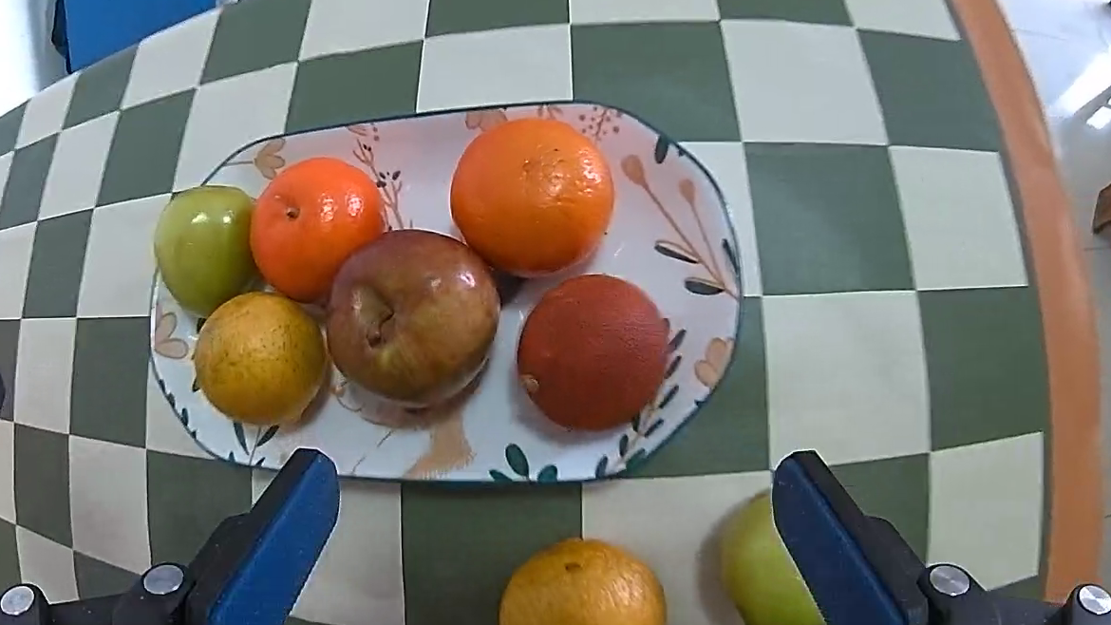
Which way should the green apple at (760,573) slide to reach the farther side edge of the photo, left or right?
left
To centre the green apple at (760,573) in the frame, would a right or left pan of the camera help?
right
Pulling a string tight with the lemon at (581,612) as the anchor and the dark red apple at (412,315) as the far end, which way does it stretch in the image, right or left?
left
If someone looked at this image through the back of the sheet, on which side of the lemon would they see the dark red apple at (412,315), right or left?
right
